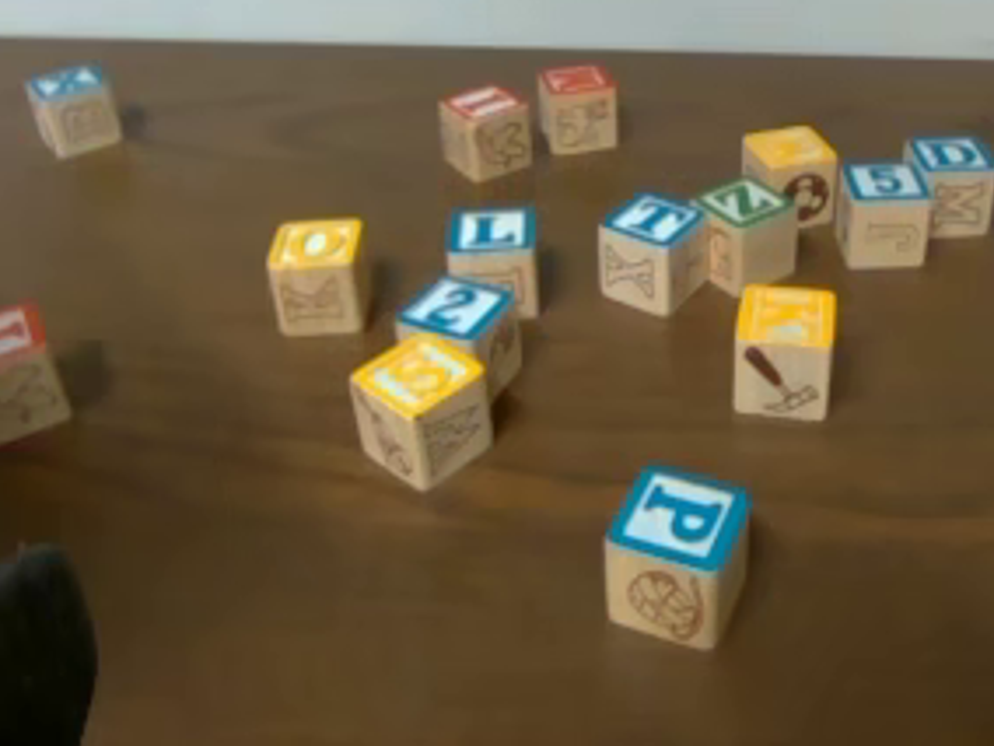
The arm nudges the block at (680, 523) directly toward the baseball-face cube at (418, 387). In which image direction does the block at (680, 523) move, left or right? left
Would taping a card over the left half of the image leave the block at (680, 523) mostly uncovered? yes
